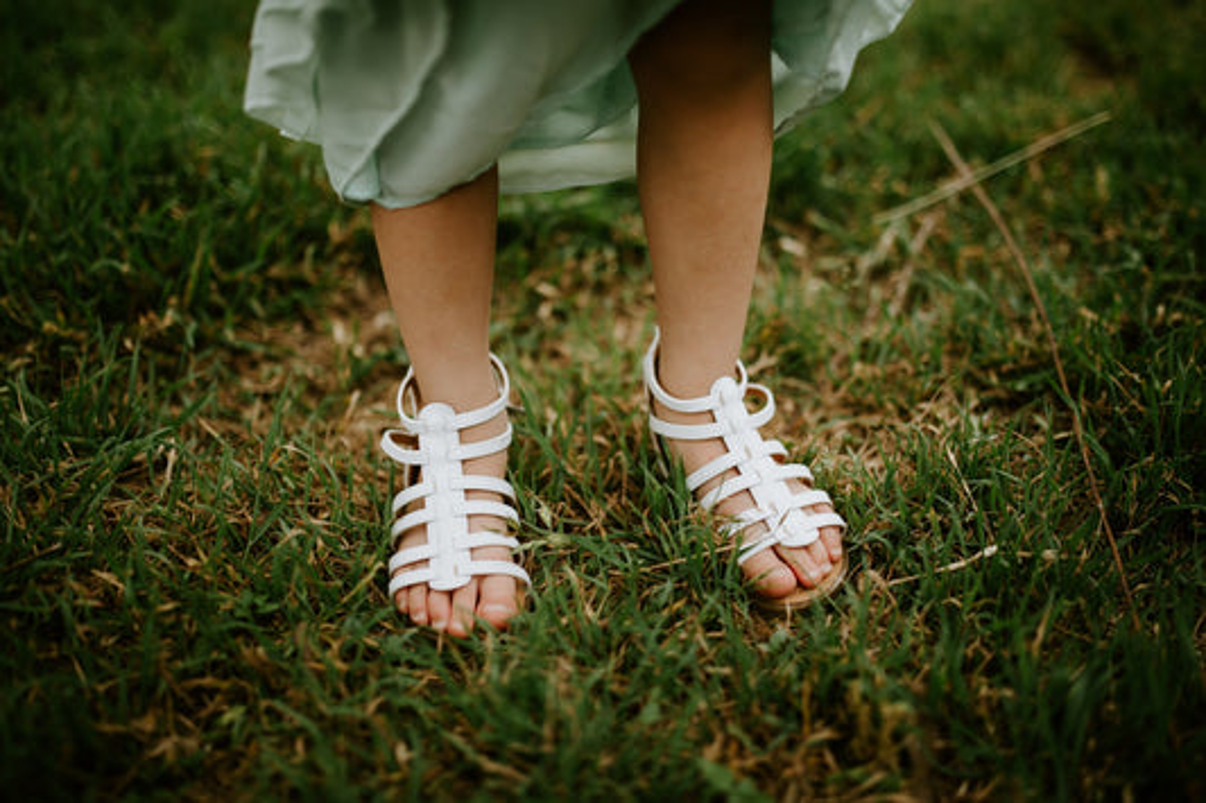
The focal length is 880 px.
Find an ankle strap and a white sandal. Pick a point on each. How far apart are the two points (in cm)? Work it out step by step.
Ankle strap: pixel (458, 417), depth ≈ 45.0 cm
White sandal: pixel (750, 473), depth ≈ 45.9 cm
Gap across the image ≈ 15.4 cm
Depth gap = 45.9 - 45.0 = 0.9 cm
Straight-line distance = sqrt(gap across the image^2 + depth gap^2) = sqrt(15.4^2 + 0.9^2) = 15.4 cm
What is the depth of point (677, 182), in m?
0.42
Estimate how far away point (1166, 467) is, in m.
0.47
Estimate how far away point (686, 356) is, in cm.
46.3
